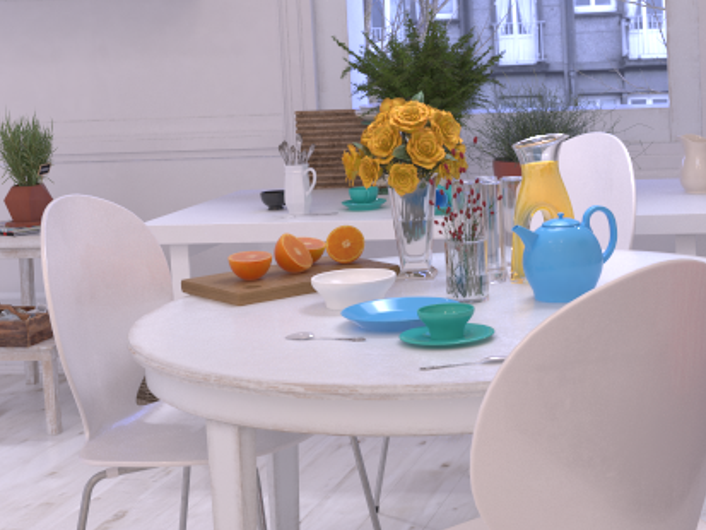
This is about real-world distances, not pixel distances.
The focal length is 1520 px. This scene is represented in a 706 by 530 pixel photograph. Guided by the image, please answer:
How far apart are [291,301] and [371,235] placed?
110 centimetres

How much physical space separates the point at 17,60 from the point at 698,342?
12.6ft

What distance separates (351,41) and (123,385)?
230cm

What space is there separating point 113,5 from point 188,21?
26 cm

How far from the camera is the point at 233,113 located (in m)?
4.98

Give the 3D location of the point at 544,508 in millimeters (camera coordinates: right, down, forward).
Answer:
(206, 261, 1649)

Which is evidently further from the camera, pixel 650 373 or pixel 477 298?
pixel 477 298

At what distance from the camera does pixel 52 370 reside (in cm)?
444

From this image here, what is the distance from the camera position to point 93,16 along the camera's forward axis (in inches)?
199

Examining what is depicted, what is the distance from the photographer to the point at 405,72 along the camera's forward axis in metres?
4.14

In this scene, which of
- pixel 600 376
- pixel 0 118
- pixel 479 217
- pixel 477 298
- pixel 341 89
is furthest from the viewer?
pixel 0 118

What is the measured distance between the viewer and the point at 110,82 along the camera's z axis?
5.08 m

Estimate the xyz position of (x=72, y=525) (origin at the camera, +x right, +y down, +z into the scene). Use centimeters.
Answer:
(-63, 59, 365)

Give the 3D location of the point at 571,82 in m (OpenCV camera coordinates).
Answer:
(1.16, -0.96, 7.96)

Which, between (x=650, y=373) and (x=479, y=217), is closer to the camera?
(x=650, y=373)

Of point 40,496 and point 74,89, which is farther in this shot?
point 74,89

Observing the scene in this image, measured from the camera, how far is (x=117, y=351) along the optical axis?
2818 millimetres

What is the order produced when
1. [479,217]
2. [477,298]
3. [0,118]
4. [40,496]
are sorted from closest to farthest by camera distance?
[477,298], [479,217], [40,496], [0,118]

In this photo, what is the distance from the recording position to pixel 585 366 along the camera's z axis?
1.62 m

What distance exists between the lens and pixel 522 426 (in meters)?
1.61

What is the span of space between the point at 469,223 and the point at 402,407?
0.61 meters

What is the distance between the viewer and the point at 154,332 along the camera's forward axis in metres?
2.57

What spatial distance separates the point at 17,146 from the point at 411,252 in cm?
209
